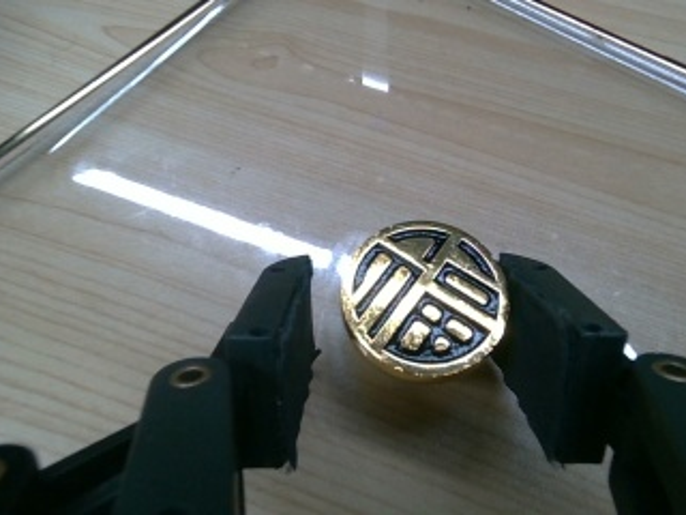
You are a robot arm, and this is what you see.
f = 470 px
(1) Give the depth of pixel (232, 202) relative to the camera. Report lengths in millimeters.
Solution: 135 millimeters
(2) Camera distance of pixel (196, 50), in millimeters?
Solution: 163 millimeters
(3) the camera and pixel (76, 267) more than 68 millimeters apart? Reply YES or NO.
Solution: YES
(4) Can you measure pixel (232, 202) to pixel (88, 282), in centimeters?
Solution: 4 centimeters
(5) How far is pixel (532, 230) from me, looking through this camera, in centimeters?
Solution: 13 centimeters
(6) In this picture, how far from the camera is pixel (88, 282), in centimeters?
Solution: 13 centimeters
